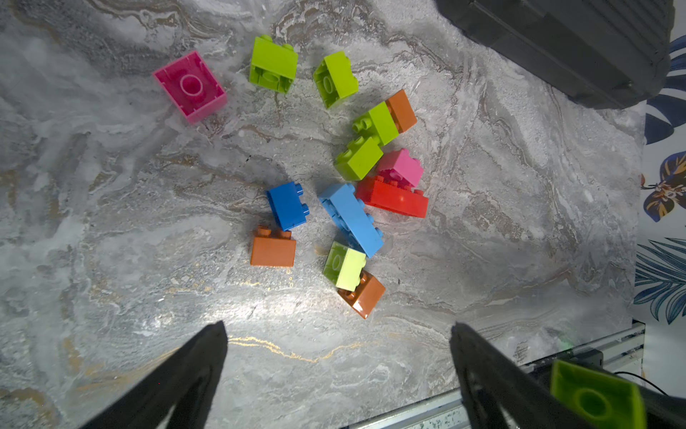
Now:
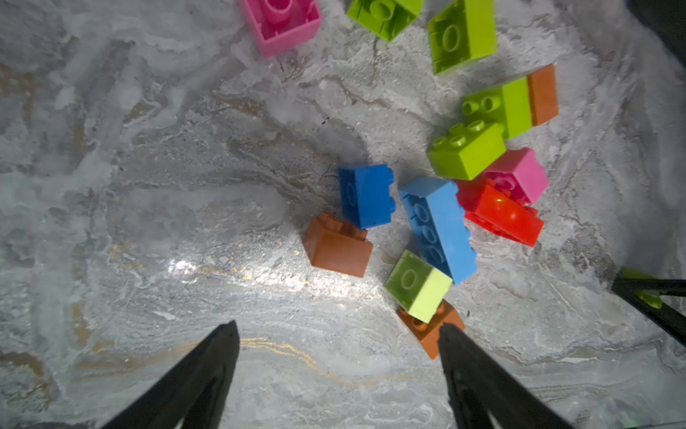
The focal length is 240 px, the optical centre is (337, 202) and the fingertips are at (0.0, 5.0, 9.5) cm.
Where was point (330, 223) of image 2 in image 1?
[261, 231]
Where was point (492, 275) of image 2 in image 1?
[411, 247]
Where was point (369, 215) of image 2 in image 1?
[287, 219]
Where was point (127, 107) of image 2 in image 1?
[90, 179]
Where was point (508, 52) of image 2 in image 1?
[380, 82]
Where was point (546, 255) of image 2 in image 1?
[451, 222]
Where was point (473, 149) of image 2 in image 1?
[357, 158]
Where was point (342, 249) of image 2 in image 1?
[273, 249]
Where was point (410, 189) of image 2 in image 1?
[323, 195]
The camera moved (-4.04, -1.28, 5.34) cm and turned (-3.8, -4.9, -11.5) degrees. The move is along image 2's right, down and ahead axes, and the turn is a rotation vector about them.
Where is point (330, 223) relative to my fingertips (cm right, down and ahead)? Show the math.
Match in image 1: (261, 231)
Lens distortion: small
Corrected for the turn = (261, 231) rotated by (3.8, 4.9, 11.5) degrees = (281, 201)
Parallax in x = 281 − 330 = -49 px
Pixels from centre = 281 − 337 = -56 px
Depth = (focal length × move right − pixels from centre × move ahead) / parallax = (240 × (-4.04) − (-56) × 5.34) / (-49) = (-969.6 − (-299.04)) / (-49) = -670.56 / (-49) = 13.7 cm
Right of the camera = (x − centre x) × depth / focal length = (330 − 337) × 13.7 / 240 = -0.4 cm
Down from the camera = (y − centre y) × depth / focal length = (223 − 202) × 13.7 / 240 = 1.2 cm
Offset = (right, down, depth) − fingertips = (-0.4, 1.2, 13.7) − (0.0, 5.0, 9.5) = (-0.4, -3.8, 4.2) cm
Between the fingers? no
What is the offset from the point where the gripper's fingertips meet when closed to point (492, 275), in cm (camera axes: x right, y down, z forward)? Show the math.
Match in image 1: (411, 247)
Lens distortion: small
Corrected for the turn = (411, 247) rotated by (3.8, 4.9, 11.5) degrees = (424, 248)
Parallax in x = 424 − 492 = -68 px
Pixels from centre = 424 − 337 = 87 px
Depth = (focal length × move right − pixels from centre × move ahead) / parallax = (240 × (-4.04) − 87 × 5.34) / (-68) = (-969.6 − 464.58) / (-68) = -1434.18 / (-68) = 21.1 cm
Right of the camera ≈ 13.6 cm
Down from the camera ≈ 6.0 cm
Offset = (right, down, depth) − fingertips = (13.6, 6.0, 21.1) − (0.0, 5.0, 9.5) = (13.6, 1.0, 11.6) cm
Between the fingers? no
